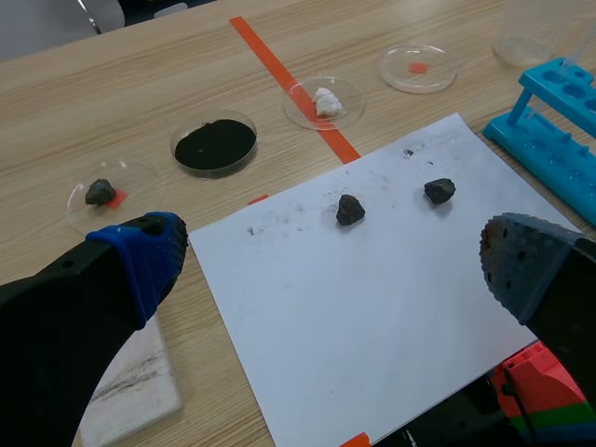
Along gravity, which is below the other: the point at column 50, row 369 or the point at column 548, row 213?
the point at column 548, row 213
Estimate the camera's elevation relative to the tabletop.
around 273 millimetres
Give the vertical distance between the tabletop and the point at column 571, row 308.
around 196 millimetres
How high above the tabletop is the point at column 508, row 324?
around 0 millimetres
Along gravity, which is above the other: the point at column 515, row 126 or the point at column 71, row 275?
the point at column 71, row 275
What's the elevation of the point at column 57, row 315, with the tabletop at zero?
around 209 millimetres
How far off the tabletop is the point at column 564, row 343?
around 189 millimetres
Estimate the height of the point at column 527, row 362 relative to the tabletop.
around 36 millimetres
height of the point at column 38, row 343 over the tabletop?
around 210 millimetres
